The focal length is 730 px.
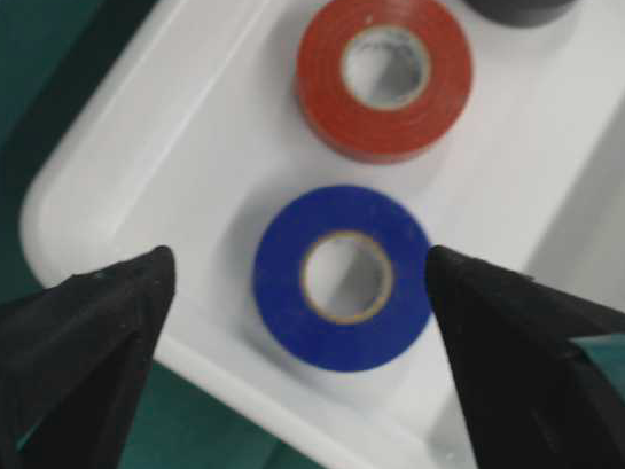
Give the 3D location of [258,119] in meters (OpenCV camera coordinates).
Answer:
(-0.024, -0.050, 0.320)

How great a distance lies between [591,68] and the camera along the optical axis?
0.337 m

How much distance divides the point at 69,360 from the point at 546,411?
0.227 ft

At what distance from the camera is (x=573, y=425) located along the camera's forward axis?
0.097 metres

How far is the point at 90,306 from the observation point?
4.59 inches

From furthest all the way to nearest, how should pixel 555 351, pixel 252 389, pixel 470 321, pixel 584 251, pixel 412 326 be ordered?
pixel 584 251
pixel 412 326
pixel 252 389
pixel 470 321
pixel 555 351

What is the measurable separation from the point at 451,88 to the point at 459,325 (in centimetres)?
18.4

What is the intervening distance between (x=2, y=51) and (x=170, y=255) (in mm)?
201

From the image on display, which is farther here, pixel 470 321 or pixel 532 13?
pixel 532 13

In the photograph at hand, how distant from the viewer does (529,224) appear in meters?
0.325

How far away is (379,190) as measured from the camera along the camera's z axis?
321mm

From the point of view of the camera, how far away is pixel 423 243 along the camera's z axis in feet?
0.978

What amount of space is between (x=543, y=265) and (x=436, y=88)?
9.1 centimetres

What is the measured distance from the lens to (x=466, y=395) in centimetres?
14.0

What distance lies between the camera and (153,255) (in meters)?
0.152

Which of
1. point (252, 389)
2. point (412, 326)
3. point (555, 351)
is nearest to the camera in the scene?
point (555, 351)

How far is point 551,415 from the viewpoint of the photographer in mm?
104

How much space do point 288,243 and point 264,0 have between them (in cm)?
11.3

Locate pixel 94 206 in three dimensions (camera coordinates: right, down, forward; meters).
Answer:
(-0.087, -0.011, 0.289)

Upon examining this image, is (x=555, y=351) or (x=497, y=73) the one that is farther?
(x=497, y=73)

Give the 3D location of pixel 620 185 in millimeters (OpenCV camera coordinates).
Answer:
(137, -22, 327)

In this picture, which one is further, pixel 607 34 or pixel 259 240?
pixel 607 34

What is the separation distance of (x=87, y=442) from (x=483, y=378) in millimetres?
73
